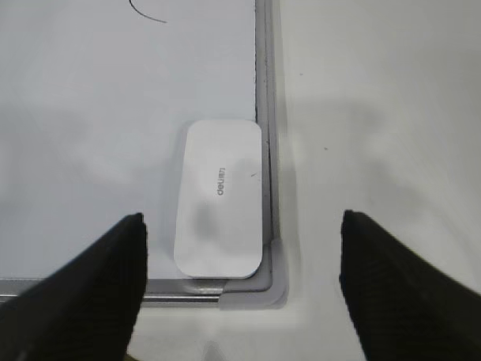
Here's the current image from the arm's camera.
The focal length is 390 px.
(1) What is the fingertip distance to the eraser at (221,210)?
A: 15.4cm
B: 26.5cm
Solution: A
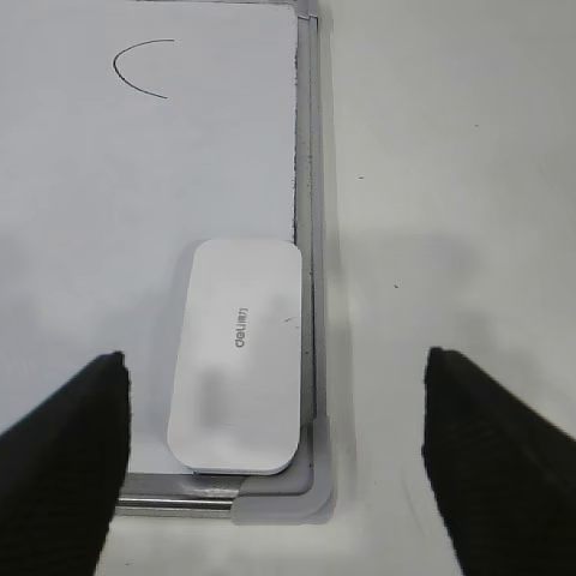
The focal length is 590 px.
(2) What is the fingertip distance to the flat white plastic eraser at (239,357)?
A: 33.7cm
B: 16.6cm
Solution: B
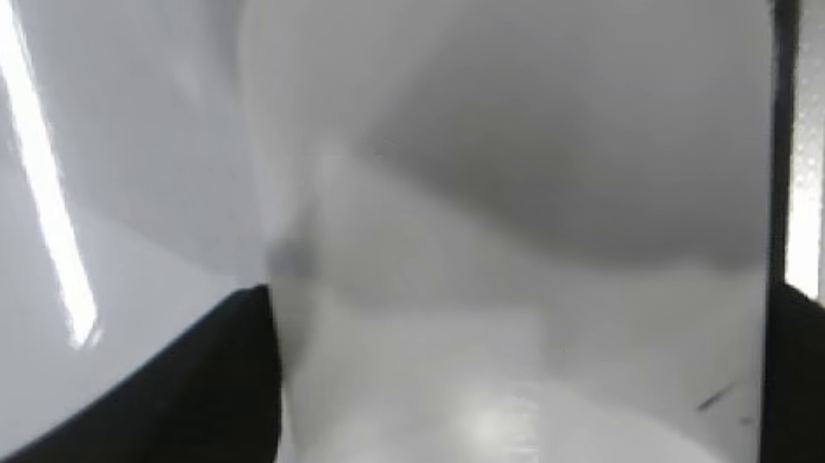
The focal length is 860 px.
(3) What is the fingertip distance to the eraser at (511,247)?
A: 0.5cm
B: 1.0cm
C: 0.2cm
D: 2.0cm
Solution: D
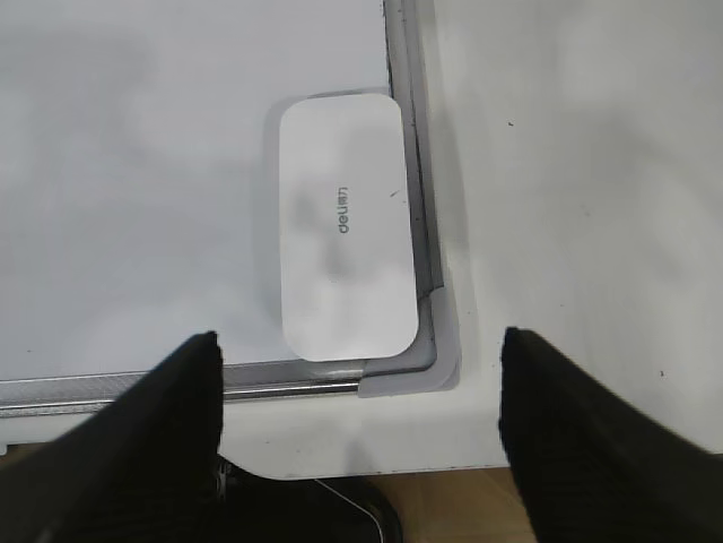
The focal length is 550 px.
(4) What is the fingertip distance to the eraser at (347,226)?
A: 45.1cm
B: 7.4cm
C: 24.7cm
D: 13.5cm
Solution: D
